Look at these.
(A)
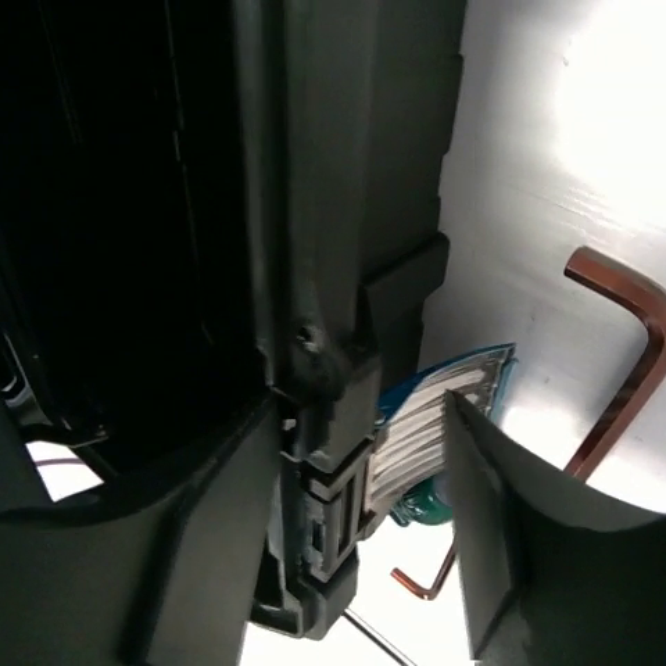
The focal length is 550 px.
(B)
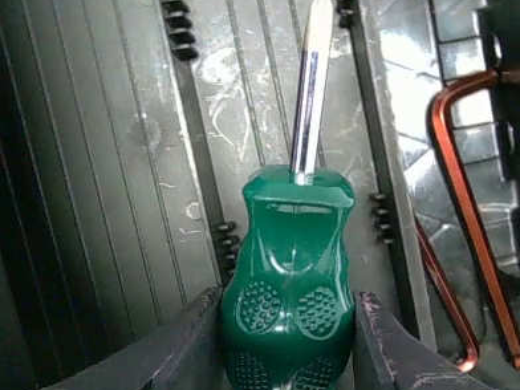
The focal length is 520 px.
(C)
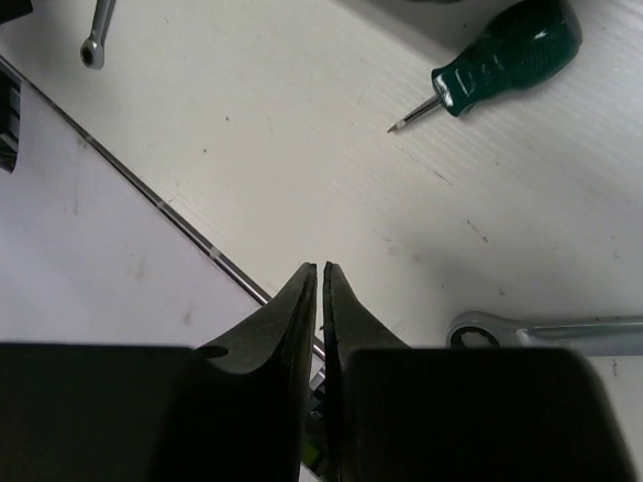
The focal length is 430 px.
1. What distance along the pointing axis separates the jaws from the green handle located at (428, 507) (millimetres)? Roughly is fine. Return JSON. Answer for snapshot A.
{"estimate_mm": 26}
